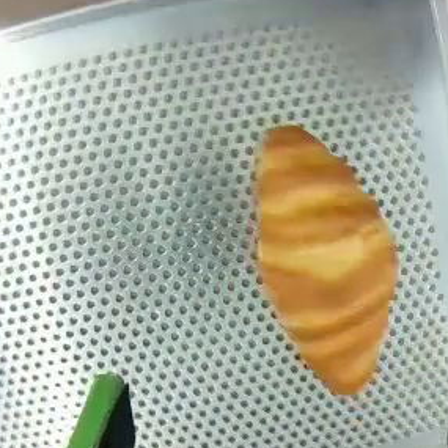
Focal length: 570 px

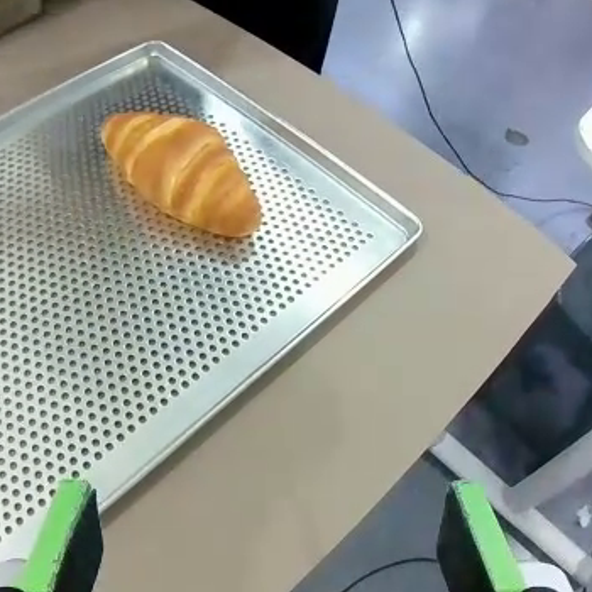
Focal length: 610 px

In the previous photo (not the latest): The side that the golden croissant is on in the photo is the right.
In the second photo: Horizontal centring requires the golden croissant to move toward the right.
